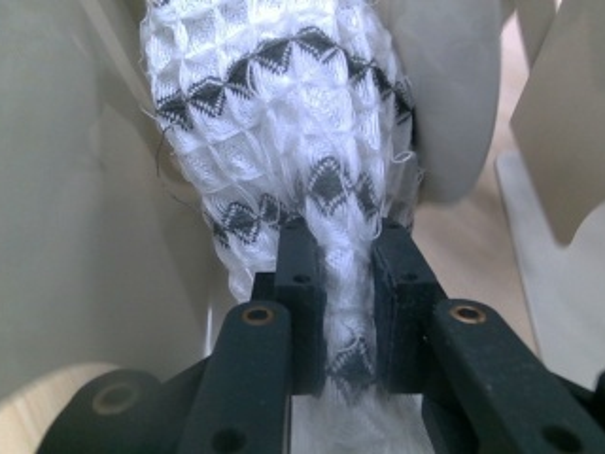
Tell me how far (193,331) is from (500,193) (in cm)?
17.0

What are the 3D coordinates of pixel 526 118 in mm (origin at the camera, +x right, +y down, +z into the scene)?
(107, -52, 195)

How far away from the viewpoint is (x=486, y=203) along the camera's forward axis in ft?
0.702

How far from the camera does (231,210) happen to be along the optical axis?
107mm

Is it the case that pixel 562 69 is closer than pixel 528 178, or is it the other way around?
pixel 562 69

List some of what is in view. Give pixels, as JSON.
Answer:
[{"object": "gathered fabric", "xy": [282, 122]}]

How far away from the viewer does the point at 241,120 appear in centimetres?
9.8

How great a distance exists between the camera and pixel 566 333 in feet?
0.572

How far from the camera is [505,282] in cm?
19.0

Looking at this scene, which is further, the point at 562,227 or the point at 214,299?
the point at 214,299

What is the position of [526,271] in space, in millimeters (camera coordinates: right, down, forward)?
(105, 21, 191)

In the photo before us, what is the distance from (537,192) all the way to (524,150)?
0.023m

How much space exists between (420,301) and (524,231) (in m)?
0.157

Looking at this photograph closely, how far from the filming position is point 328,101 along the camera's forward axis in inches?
3.60

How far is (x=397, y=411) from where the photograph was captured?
84 millimetres

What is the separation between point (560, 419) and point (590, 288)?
0.170 metres

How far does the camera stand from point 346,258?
0.292ft

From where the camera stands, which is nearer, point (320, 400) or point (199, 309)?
point (320, 400)
